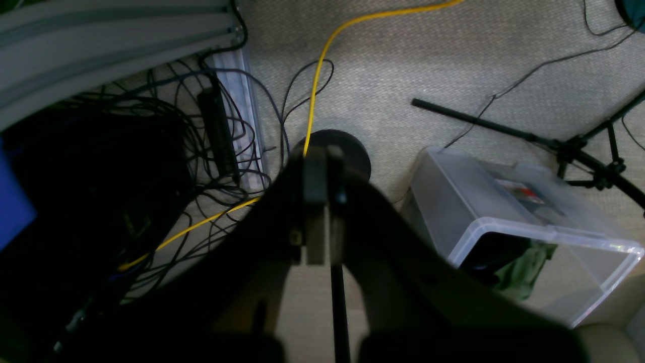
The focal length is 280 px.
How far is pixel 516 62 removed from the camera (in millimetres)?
625

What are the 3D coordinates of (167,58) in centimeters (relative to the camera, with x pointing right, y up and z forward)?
(-17.0, 13.4, 29.9)

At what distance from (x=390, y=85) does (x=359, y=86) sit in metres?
0.074

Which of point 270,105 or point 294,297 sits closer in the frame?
point 270,105

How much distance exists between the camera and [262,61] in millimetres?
625

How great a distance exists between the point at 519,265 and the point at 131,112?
98.4 cm

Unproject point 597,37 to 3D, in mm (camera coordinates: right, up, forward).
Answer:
(606, 320, 598)

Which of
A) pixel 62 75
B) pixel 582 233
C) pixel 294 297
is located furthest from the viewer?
pixel 294 297

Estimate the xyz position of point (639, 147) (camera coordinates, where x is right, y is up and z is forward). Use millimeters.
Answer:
(868, 95, 741)

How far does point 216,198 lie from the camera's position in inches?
31.38

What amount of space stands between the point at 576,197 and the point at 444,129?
1.137 feet

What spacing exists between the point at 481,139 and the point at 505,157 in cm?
9.7

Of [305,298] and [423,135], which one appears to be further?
[305,298]

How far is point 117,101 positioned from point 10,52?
59.9cm

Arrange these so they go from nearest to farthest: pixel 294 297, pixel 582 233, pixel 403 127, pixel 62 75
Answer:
1. pixel 62 75
2. pixel 582 233
3. pixel 403 127
4. pixel 294 297

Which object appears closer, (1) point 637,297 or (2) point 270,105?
(2) point 270,105

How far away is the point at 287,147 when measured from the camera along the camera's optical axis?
738 mm

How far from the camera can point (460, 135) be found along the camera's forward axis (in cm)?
72.1

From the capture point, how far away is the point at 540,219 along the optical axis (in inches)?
20.42

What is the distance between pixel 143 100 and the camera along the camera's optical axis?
0.662 metres

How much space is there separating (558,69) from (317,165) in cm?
80.8

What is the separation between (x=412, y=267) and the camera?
62 mm

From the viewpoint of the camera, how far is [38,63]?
16.2 cm
